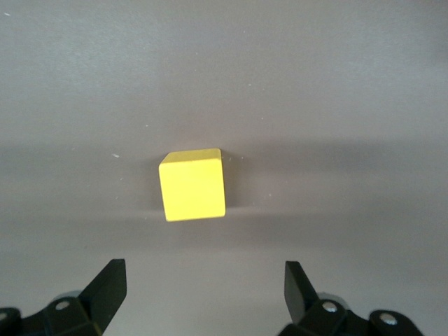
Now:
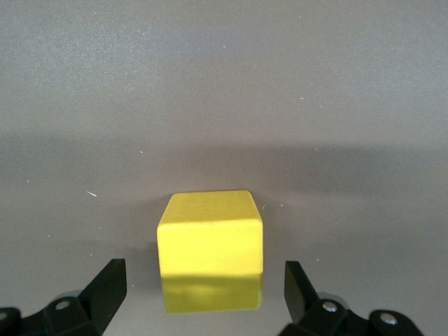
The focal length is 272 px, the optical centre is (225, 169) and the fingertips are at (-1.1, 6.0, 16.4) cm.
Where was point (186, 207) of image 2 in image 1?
[177, 157]
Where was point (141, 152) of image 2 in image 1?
[147, 126]
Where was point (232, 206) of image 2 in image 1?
[205, 154]
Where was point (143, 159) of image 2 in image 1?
[148, 130]
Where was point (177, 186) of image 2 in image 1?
[171, 147]
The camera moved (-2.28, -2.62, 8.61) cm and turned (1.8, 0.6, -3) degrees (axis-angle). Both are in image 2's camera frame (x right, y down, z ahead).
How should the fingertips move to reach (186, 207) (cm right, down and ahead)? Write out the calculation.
Same point in image 1: (177, 157)
Lens distortion: small
Corrected for the turn = (177, 157) rotated by (-1.8, -0.6, 3) degrees = (175, 163)
Shift in y = 163 − 207 = -44 px
Pixels from centre = 163 − 169 = -6 px
Depth = (focal length × move down − pixels from centre × move ahead) / shift = (272 × (-2.62) − (-6) × 8.61) / (-44) = (-712.64 − (-51.66)) / (-44) = -660.98 / (-44) = 15.0 cm
Right of the camera = (x − centre x) × depth / focal length = (186 − 225) × 15.0 / 272 = -2.2 cm
Down from the camera = (y − centre y) × depth / focal length = (207 − 169) × 15.0 / 272 = 2.1 cm
From the fingertips = (right, down, depth) − fingertips = (-2.2, 2.1, 15.0) − (-1.1, 6.0, 16.4) = (-1.1, -3.9, -1.4) cm
Between the fingers? no
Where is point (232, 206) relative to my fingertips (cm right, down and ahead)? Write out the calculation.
Same point in image 1: (205, 154)
Lens distortion: small
Corrected for the turn = (205, 154) rotated by (-1.8, -0.6, 3) degrees = (203, 161)
Shift in y = 161 − 206 = -45 px
Pixels from centre = 161 − 169 = -8 px
Depth = (focal length × move down − pixels from centre × move ahead) / shift = (272 × (-2.62) − (-8) × 8.61) / (-45) = (-712.64 − (-68.88)) / (-45) = -643.76 / (-45) = 14.3 cm
Right of the camera = (x − centre x) × depth / focal length = (232 − 225) × 14.3 / 272 = 0.4 cm
Down from the camera = (y − centre y) × depth / focal length = (206 − 169) × 14.3 / 272 = 1.9 cm
From the fingertips = (right, down, depth) − fingertips = (0.4, 1.9, 14.3) − (-1.1, 6.0, 16.4) = (1.5, -4.1, -2.1) cm
Between the fingers? no
